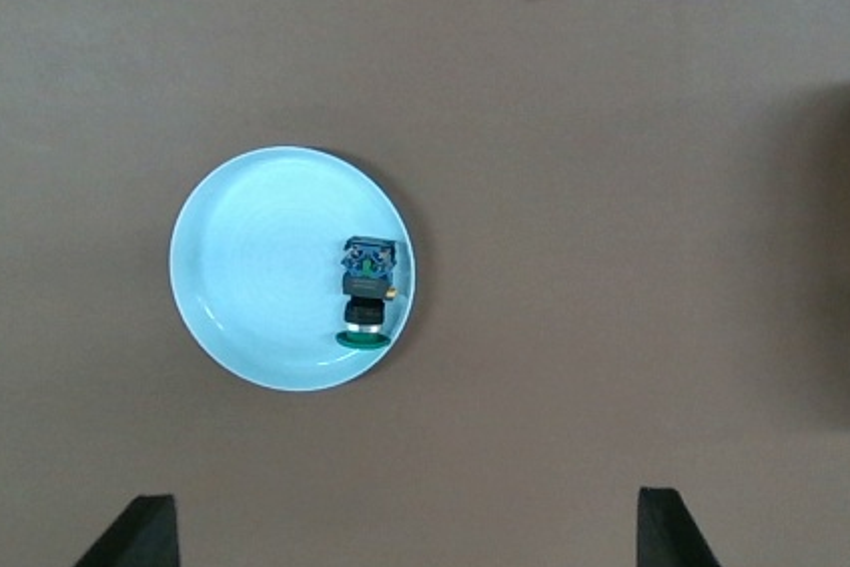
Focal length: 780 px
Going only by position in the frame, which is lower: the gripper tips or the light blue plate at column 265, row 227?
the gripper tips
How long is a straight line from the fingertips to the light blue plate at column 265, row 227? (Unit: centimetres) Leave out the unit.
44.6
